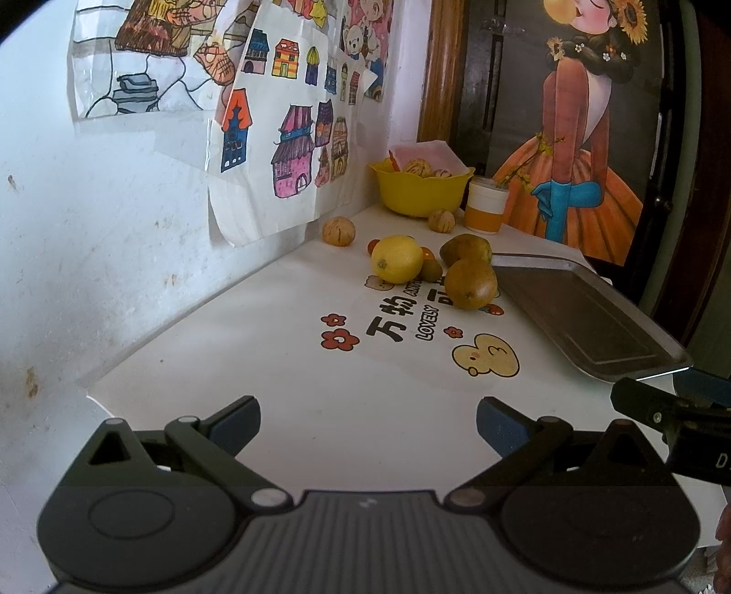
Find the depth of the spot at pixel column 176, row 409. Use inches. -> Approximately 7.1 in
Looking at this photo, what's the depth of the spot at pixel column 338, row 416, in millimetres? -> Approximately 203 mm
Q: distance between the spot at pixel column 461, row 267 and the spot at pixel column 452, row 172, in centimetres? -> Approximately 40.1 cm
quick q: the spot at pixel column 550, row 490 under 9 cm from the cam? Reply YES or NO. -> YES
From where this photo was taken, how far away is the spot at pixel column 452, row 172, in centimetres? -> Approximately 63.6 cm
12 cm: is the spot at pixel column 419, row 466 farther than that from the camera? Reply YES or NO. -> YES
